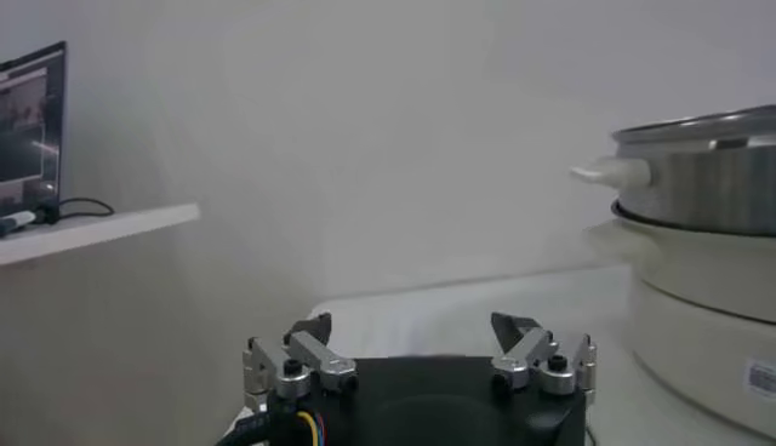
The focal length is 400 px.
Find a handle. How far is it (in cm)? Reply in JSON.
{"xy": [618, 241], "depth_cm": 32.9}
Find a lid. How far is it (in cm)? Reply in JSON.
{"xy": [749, 121], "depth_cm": 24.0}
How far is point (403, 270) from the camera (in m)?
0.69
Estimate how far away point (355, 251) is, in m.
0.69
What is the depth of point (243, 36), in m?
0.64
